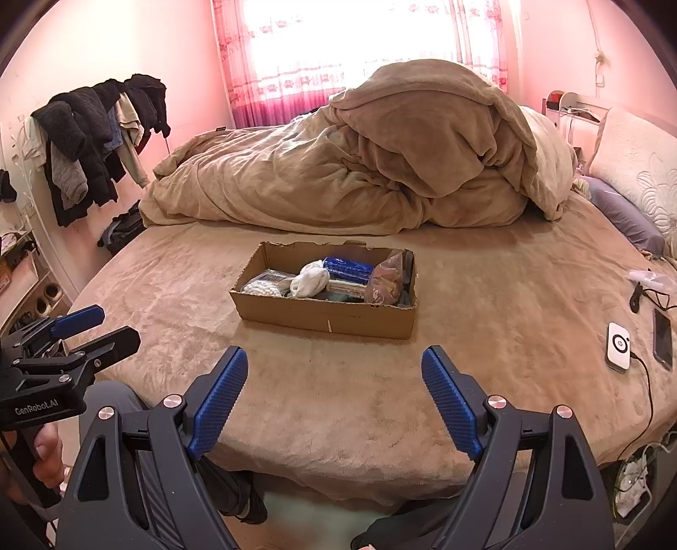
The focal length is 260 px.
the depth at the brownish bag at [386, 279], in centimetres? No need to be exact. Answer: 32 cm
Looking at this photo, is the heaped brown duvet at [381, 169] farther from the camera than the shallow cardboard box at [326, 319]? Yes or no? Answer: yes
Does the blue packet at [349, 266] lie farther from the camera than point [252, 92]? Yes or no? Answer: no
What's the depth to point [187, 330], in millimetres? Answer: 381 mm
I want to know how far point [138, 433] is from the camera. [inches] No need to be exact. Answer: 2 in
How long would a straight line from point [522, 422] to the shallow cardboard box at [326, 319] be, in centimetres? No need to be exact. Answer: 29 cm
